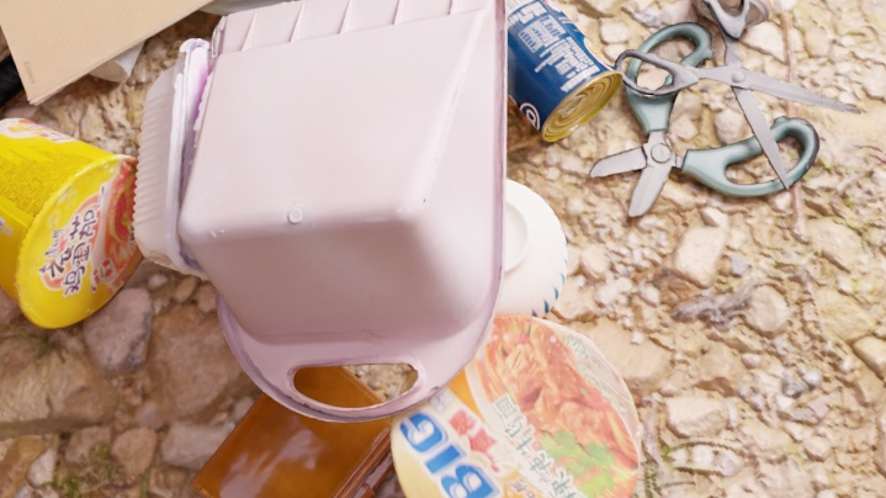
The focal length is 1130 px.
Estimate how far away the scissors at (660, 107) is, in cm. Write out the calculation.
Opposite edges: (642, 44), (794, 183)
Physical size across the view ≈ 15.5 cm
Apparent size = √((794 − 642)² + (183 − 44)²) = 206 px
Depth = focal length × physical size / apparent size = 1130 × 15.5 / 206 = 85.0 cm
